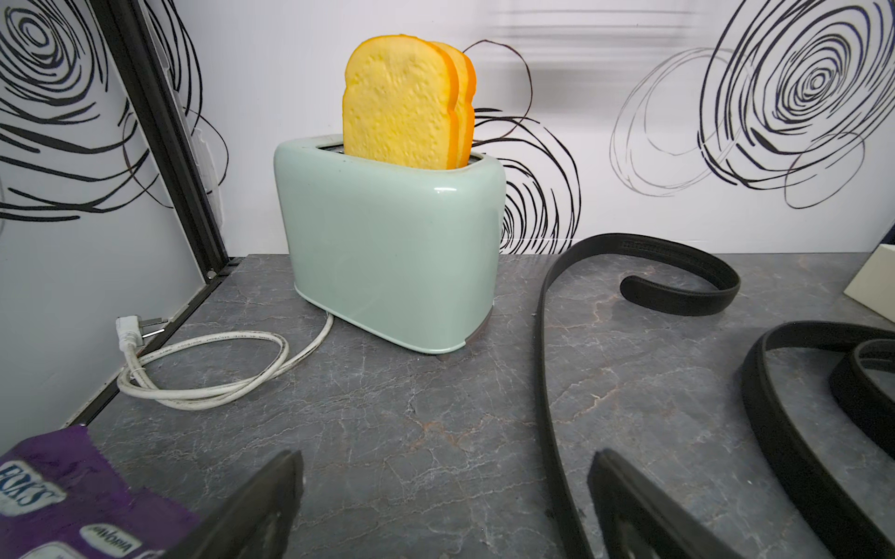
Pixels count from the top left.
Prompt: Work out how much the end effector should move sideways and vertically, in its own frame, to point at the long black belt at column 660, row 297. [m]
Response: 0.257 to the right and 0.095 down

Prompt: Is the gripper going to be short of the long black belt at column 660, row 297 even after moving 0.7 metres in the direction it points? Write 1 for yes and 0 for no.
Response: 0

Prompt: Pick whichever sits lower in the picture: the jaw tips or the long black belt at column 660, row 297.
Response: the jaw tips

